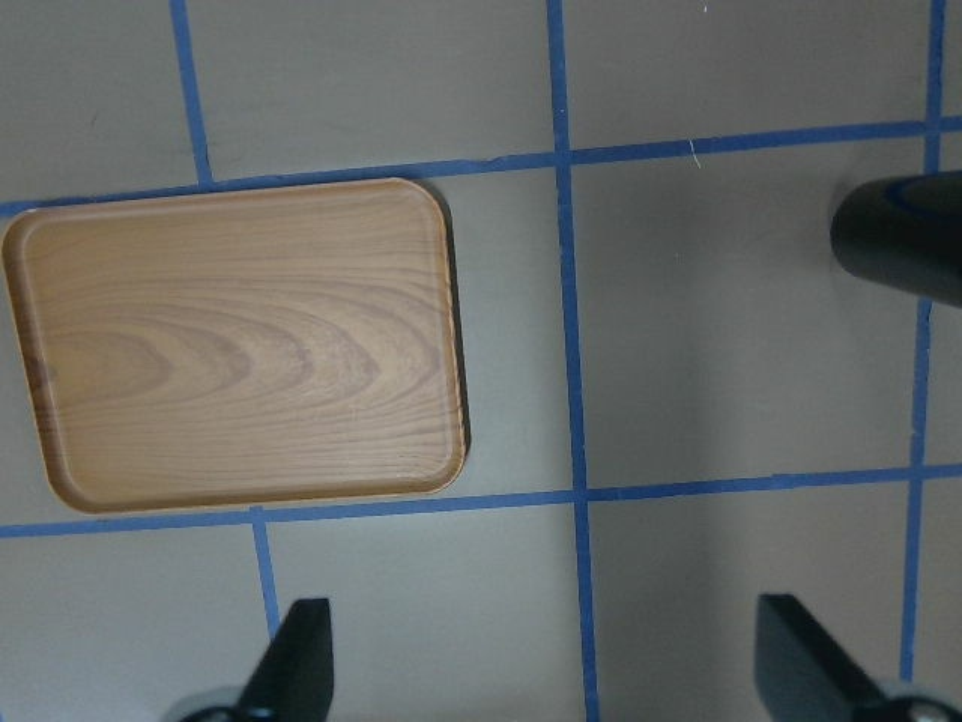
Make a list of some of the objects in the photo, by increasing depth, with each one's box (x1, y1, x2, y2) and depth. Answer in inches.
1. black cylinder: [831, 173, 962, 307]; 14.7 in
2. wooden tray: [3, 179, 466, 511]; 19.3 in

